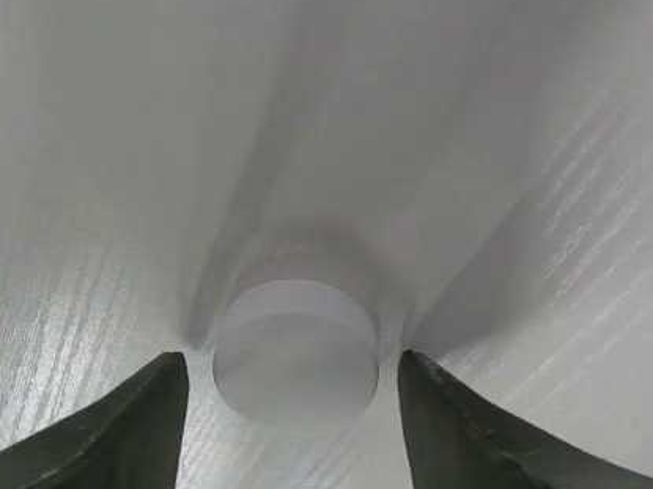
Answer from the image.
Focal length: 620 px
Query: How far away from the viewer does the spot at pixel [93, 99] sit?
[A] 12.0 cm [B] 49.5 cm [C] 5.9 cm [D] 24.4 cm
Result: [A]
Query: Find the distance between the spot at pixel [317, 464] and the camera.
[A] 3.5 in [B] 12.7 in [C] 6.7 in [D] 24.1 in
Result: [C]
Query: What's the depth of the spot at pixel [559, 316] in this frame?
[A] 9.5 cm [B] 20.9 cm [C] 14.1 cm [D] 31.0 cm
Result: [C]
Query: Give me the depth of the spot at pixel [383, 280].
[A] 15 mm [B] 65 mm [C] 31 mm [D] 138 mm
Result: [D]
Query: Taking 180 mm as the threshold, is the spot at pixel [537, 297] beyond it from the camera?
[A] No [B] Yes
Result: [A]
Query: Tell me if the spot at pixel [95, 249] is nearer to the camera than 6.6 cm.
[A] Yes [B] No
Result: [B]
